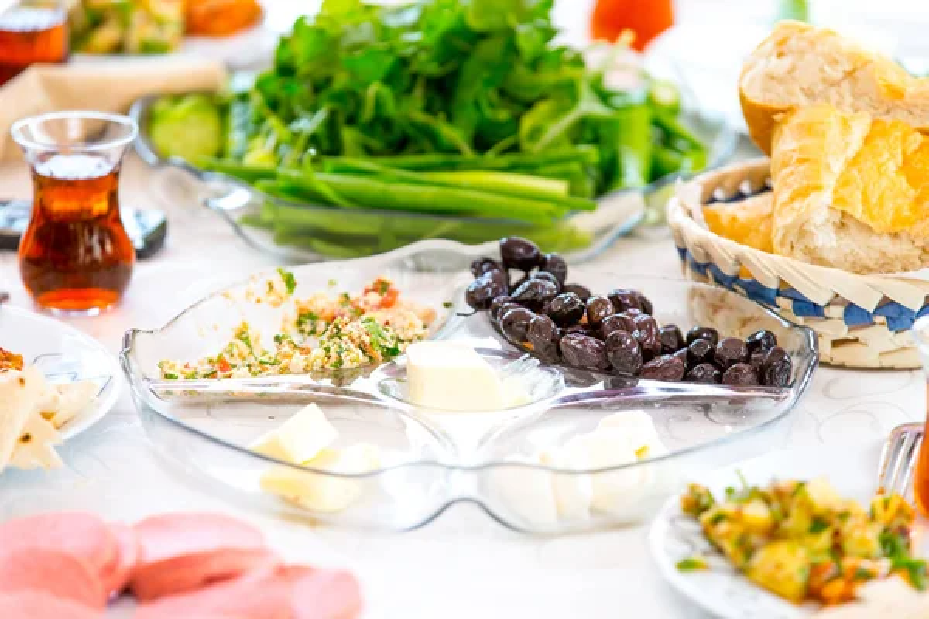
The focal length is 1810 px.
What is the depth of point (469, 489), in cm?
62.9
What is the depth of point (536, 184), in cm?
89.2
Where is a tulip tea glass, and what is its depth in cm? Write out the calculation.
Position in the image: (75, 211)
Edges: (75, 112), (76, 313)
Apparent span = √((76 − 75)² + (313 − 112)²) = 201 px
Physical span ≈ 9.0 cm
Depth = focal length × physical span ÷ apparent span = 1810 × 9.0 ÷ 201 = 81.0 cm
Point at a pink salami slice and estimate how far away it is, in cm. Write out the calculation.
Position in the image: (194, 553)
Edges: (137, 564), (263, 540)
Apparent span = √((263 − 137)² + (564 − 540)²) = 128 px
Physical span ≈ 4.2 cm
Depth = focal length × physical span ÷ apparent span = 1810 × 4.2 ÷ 128 = 59.4 cm
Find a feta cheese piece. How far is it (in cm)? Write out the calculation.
Position in the image: (324, 483)
Edges: (263, 489), (380, 463)
Apparent span = √((380 − 263)² + (489 − 463)²) = 120 px
Physical span ≈ 4.2 cm
Depth = focal length × physical span ÷ apparent span = 1810 × 4.2 ÷ 120 = 63.4 cm
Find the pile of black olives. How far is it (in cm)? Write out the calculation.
Position in the image: (609, 327)
Edges: (473, 283), (788, 383)
Apparent span = √((788 − 473)² + (383 − 283)²) = 330 px
Physical span ≈ 13.3 cm
Depth = focal length × physical span ÷ apparent span = 1810 × 13.3 ÷ 330 = 72.9 cm
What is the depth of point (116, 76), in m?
1.08
